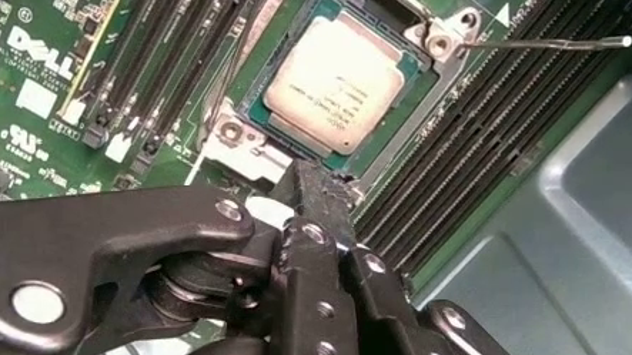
Width-wise, the cpu at pixel 340,81 comes in at 0.043 metres.
